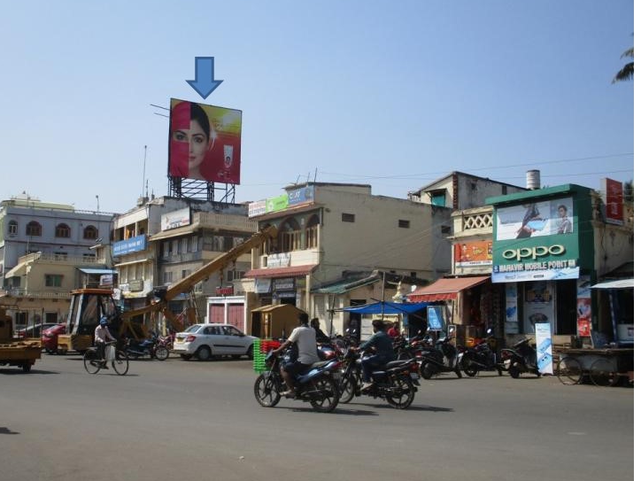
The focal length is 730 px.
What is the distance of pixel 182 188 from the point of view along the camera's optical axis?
52.3 m

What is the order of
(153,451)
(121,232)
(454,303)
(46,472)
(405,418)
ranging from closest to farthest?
(46,472) → (153,451) → (405,418) → (454,303) → (121,232)

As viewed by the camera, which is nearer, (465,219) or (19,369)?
(19,369)

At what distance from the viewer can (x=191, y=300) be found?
40.3 meters

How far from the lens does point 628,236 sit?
24.9 metres

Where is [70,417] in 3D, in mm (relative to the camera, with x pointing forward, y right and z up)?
(10903, -3808, -2697)

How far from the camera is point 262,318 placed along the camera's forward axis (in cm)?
3184

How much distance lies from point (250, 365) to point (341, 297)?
6.79m

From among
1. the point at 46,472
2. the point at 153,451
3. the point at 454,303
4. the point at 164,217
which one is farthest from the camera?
the point at 164,217

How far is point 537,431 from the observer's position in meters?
10.3

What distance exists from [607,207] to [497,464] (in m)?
18.6

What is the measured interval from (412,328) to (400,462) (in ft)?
71.1

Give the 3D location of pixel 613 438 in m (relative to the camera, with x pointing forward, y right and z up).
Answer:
(9.73, 3.87, -2.62)

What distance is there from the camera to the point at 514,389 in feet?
58.4

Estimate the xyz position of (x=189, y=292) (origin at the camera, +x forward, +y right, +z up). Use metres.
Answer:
(42.05, -7.62, -3.05)

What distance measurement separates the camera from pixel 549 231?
24.5 metres

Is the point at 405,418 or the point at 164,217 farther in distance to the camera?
the point at 164,217

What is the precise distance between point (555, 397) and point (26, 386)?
12.0m

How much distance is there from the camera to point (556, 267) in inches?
941

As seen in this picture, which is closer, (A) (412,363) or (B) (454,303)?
(A) (412,363)

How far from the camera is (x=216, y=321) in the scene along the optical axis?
139 feet

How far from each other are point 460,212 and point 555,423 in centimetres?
1811

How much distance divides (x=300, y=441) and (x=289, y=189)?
3280cm
